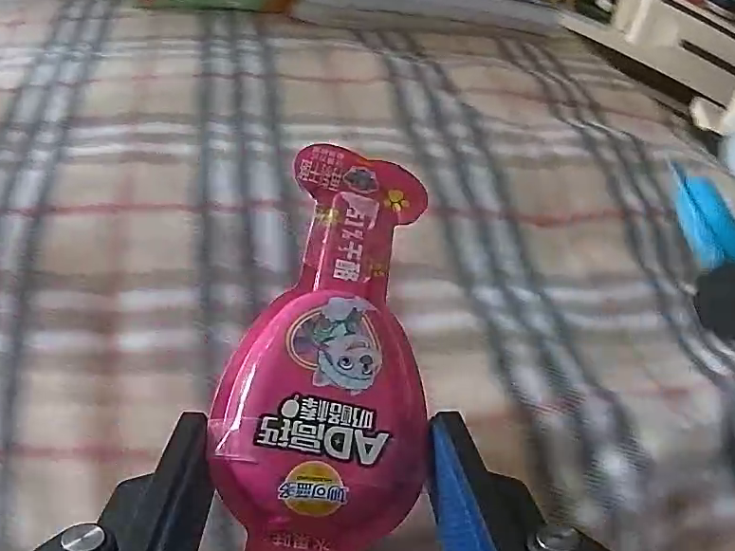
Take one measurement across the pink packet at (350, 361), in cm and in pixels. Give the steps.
Physical size ≈ 3.7 cm
Edge pixels: (232, 358), (416, 364)
Size in pixels = √((416 − 232)² + (364 − 358)²) = 184 px
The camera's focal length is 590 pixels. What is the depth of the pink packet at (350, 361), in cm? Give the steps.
Depth = focal length × physical size / size in pixels = 590 × 3.7 / 184 = 11.9 cm
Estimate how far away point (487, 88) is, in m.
0.245
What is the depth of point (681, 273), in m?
0.194
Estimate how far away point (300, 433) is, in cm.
10.4
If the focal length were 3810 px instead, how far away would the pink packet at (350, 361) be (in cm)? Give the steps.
Depth = focal length × physical size / size in pixels = 3810 × 3.7 / 184 = 76.6 cm
